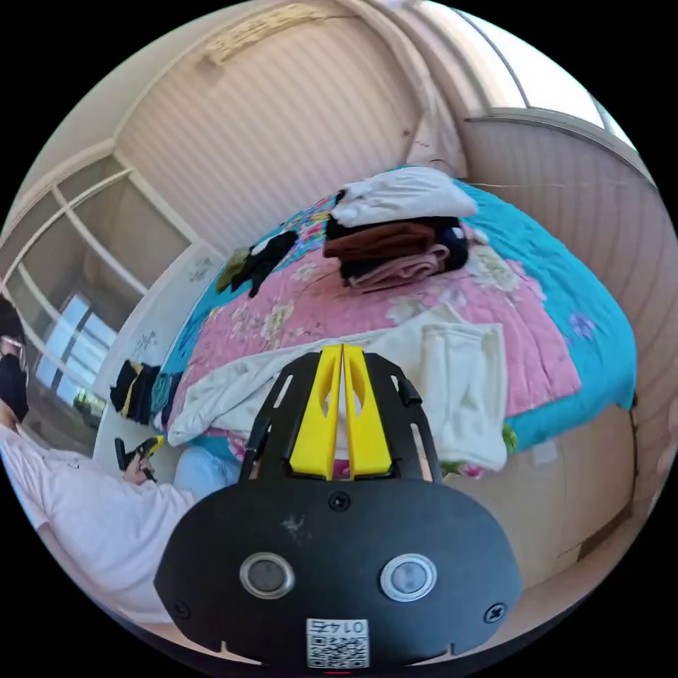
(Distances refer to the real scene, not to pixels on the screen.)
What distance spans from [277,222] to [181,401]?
171.7 cm

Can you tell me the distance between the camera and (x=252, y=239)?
175.1cm

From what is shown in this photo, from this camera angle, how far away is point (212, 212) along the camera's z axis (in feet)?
4.774

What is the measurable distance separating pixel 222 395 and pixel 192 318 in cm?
122.1

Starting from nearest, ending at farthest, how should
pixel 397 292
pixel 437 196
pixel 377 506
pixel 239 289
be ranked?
pixel 377 506
pixel 437 196
pixel 397 292
pixel 239 289

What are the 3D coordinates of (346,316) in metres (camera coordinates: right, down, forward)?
(0.014, -0.076, 0.508)

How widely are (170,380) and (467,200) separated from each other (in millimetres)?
1355

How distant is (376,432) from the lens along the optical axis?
68mm

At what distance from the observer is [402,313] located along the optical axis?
0.423 m

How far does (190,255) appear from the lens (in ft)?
4.834

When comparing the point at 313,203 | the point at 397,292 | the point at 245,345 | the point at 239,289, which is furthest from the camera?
the point at 313,203

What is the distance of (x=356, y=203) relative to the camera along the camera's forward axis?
1.305 feet

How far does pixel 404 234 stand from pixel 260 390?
51.3 centimetres

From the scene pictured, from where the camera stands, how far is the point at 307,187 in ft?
4.539

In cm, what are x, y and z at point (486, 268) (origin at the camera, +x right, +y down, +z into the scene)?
(34.8, -18.5, 37.4)

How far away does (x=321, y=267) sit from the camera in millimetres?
711

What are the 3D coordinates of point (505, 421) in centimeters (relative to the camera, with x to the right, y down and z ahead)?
(25.3, 11.5, 22.8)

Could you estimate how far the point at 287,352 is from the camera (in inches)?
20.17

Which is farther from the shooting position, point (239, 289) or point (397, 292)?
point (239, 289)

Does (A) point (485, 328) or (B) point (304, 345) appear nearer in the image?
(A) point (485, 328)

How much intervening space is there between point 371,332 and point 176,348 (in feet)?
5.077

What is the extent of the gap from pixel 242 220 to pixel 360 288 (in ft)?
6.019

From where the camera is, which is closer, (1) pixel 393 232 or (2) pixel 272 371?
(1) pixel 393 232
